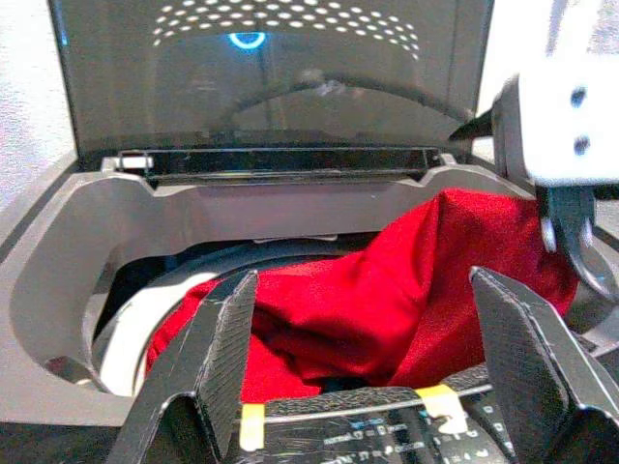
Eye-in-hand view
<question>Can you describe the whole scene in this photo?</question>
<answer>A top-loading machine that looks like a washer stands with its dark, glossy lid raised and red fabric bunched in its opening. Two dark gripper fingers reach in from the bottom edge, and a blurry white and black robotic part is at the right, next to the fabric.</answer>
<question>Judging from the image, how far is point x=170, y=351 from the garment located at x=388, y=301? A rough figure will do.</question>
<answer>22cm</answer>
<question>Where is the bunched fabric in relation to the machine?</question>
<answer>In the machine's opening, partly over its rim</answer>
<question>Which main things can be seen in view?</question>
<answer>Red cloth, grey machine with an open lid, gripper fingers, white and black robotic part</answer>
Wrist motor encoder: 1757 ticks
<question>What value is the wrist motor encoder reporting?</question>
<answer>The wrist motor encoder reports 1757 ticks.</answer>
